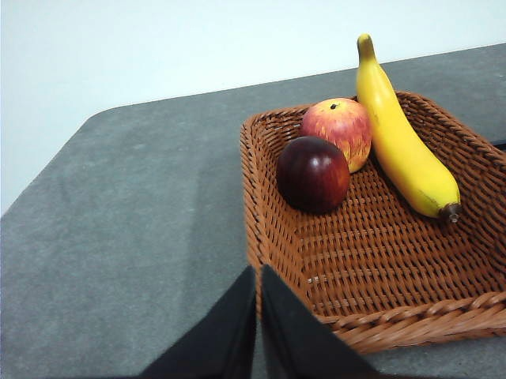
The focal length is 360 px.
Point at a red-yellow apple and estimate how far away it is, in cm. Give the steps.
Position in the image: (337, 120)
Endpoints: (312, 106), (370, 149)
Size in pixels = √((370 − 312)² + (149 − 106)²) = 72 px
True size ≈ 7.0 cm
Depth = focal length × true size ÷ size in pixels = 360 × 7.0 ÷ 72 = 35.0 cm
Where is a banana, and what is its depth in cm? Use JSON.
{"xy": [422, 179], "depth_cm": 28.6}
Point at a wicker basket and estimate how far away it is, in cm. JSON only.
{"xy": [394, 276], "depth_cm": 25.7}
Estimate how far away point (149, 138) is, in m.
0.555
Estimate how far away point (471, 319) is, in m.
0.180
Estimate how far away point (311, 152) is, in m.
0.300
